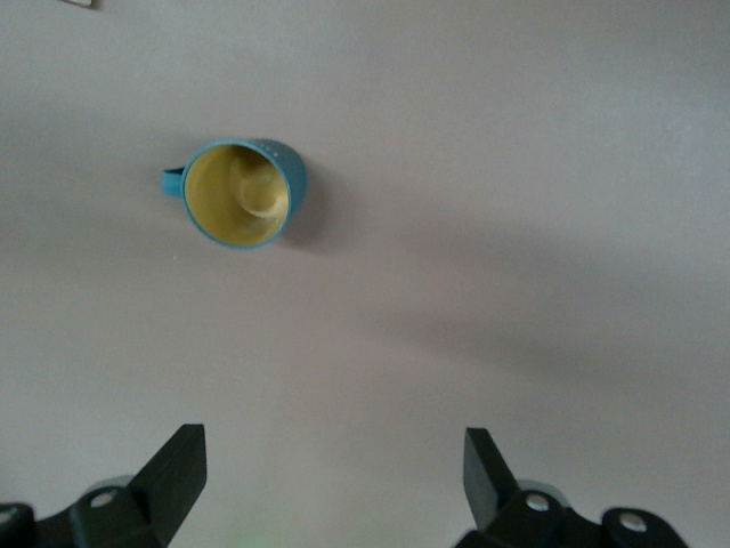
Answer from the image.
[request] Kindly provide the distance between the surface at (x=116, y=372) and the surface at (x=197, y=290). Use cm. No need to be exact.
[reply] It's about 15 cm.
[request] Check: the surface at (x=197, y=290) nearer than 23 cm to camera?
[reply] no
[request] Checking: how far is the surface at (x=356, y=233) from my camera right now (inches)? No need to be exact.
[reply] It's about 17 in away.
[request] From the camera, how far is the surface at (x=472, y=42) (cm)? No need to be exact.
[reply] The camera is 37 cm from the surface at (x=472, y=42).
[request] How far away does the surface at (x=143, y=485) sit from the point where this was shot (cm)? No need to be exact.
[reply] The camera is 11 cm from the surface at (x=143, y=485).
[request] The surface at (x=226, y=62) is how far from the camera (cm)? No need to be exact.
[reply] About 38 cm from the camera.
